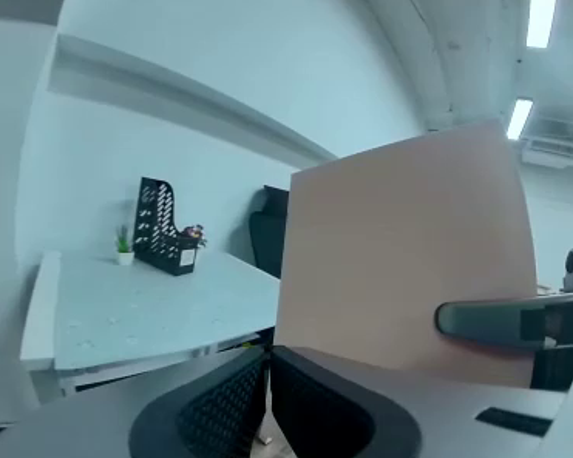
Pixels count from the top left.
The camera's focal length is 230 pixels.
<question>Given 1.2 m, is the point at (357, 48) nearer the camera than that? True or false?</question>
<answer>false</answer>
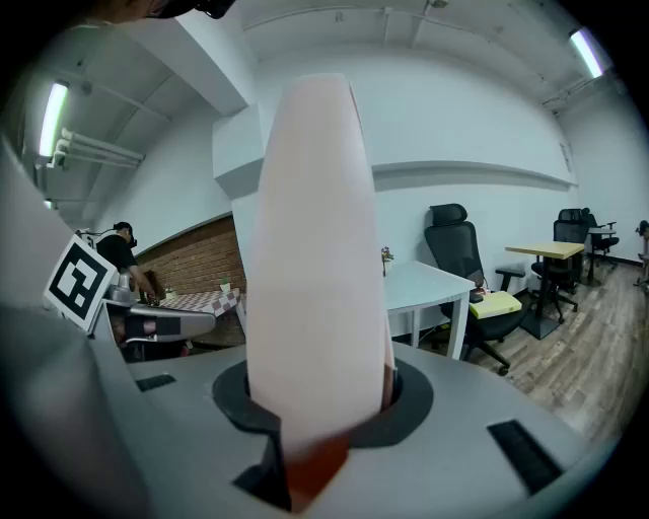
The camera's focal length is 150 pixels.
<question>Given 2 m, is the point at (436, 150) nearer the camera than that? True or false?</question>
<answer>true</answer>
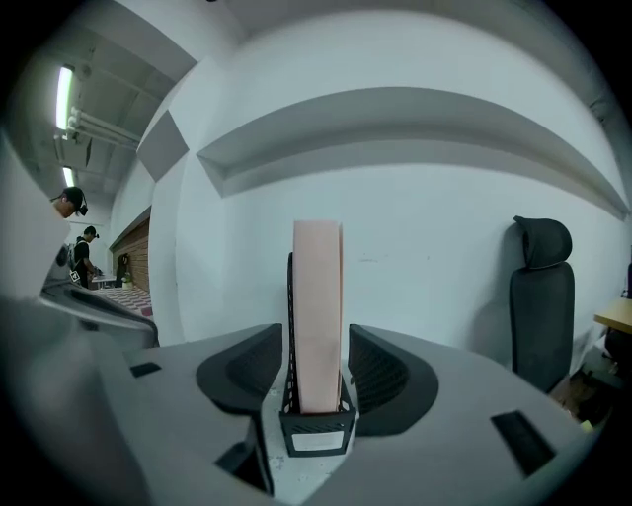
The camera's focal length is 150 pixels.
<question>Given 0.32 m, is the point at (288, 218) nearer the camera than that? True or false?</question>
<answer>false</answer>
